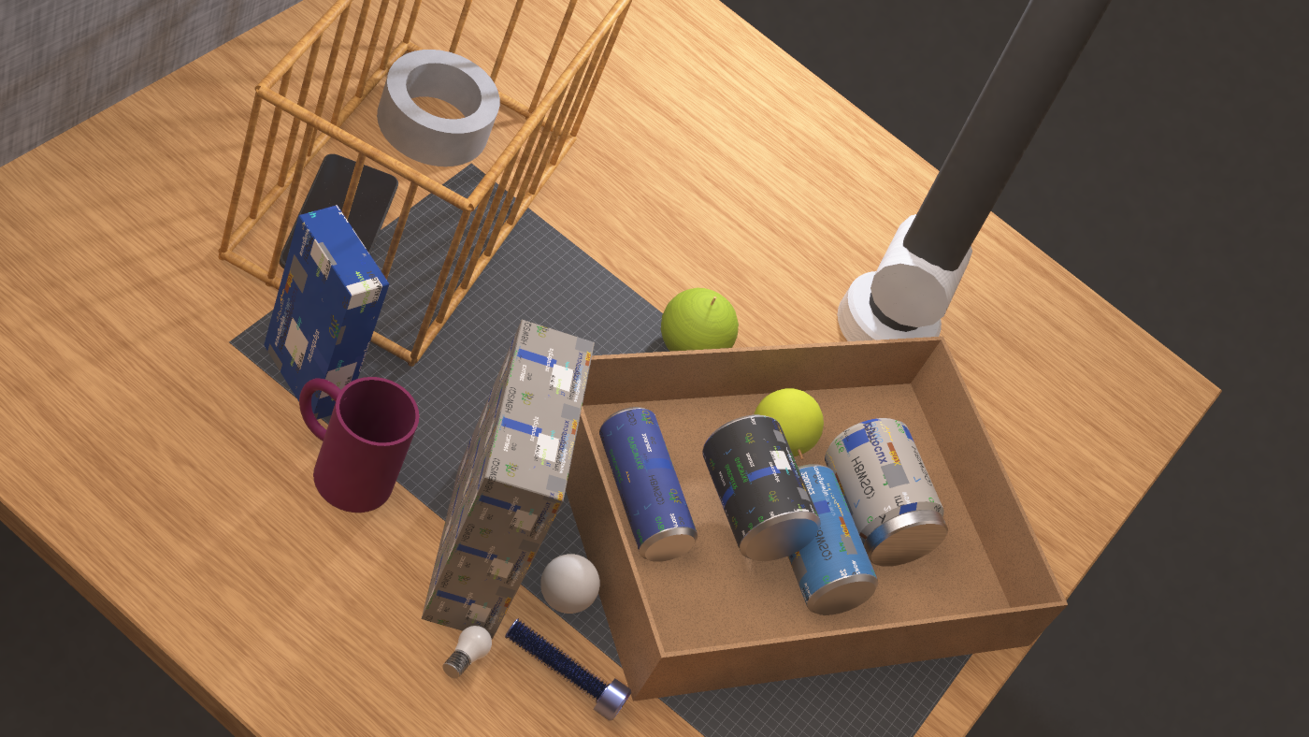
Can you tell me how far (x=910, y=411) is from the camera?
6.188 feet

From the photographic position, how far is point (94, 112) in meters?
1.78

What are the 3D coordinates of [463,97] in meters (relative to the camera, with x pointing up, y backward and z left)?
(0.272, -1.930, 0.192)

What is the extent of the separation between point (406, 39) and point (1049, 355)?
2.430ft

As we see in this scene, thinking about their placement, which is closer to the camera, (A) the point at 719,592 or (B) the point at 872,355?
(A) the point at 719,592

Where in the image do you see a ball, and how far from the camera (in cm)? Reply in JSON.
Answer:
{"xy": [569, 584], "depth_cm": 158.5}

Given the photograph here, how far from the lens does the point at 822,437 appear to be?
1829 mm

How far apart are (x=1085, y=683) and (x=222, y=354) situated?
1385mm

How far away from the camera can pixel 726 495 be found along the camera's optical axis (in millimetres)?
1656

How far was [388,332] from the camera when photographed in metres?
1.74

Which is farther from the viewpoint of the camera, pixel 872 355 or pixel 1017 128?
pixel 872 355

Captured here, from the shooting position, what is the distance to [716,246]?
1.94 metres

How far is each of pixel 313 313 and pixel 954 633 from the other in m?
0.62

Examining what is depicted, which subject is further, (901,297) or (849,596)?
(901,297)

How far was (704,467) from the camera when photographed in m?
1.76

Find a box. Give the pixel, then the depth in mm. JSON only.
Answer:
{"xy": [510, 479], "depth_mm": 1421}

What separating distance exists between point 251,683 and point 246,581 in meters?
0.09

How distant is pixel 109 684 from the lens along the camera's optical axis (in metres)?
2.13

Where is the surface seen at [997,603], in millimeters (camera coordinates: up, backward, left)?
(-217, -1773, -317)
